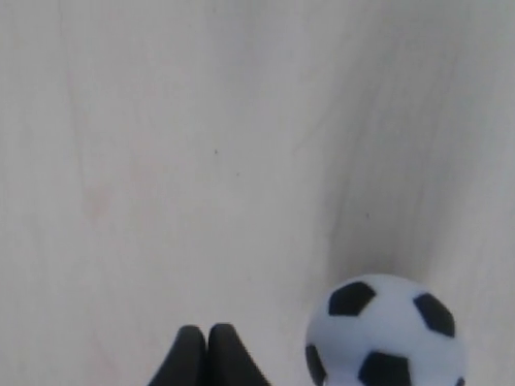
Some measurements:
1. To aim at the soccer ball, where should the TCP go, across and up or down? Use a full sentence.
To point right at the soccer ball, I need to shift 1.4 in right and 0.5 in up.
